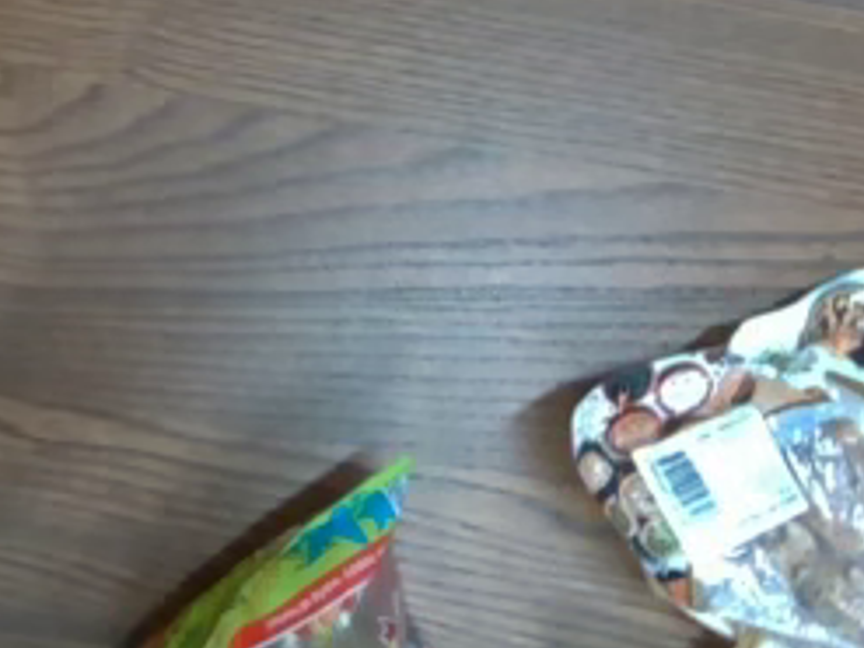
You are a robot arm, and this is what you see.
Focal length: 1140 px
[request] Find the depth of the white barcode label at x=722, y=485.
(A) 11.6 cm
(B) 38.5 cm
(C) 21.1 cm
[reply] B
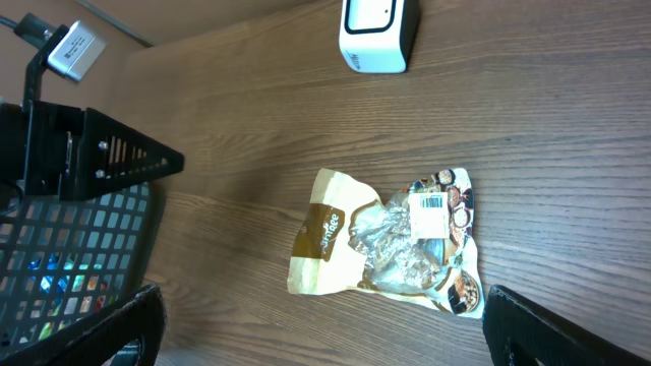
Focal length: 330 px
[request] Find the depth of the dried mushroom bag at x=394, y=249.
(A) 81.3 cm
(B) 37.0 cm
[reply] B
